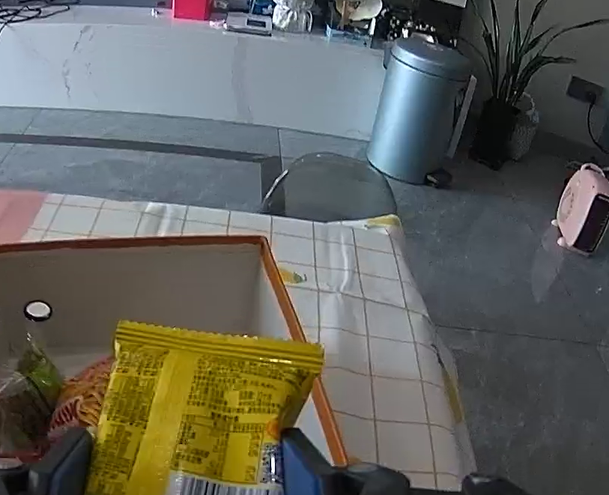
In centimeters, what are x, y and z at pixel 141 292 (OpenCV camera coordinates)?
(-12.7, 3.4, 42.5)

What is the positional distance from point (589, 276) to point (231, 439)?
64.38 inches

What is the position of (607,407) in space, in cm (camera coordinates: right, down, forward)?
(70.6, 33.0, 110.5)

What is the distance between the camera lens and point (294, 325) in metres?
0.37

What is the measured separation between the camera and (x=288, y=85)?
1.73 metres

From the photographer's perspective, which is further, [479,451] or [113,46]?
[113,46]

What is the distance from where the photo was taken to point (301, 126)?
1.82m

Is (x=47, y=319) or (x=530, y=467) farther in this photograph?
(x=530, y=467)

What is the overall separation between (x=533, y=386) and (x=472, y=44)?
1.26 m

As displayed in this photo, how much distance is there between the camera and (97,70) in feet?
5.35

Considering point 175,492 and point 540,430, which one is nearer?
point 175,492

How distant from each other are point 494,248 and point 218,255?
1.24 meters

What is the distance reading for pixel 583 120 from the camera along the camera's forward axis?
2128mm

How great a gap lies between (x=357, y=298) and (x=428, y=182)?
1.21m

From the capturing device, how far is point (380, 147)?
171.1 centimetres

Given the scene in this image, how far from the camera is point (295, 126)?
1813 mm

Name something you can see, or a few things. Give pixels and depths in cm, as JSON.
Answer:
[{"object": "flat yellow foil snack packet", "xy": [202, 440], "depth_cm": 13.3}]

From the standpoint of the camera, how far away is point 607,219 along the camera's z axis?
4.964 ft
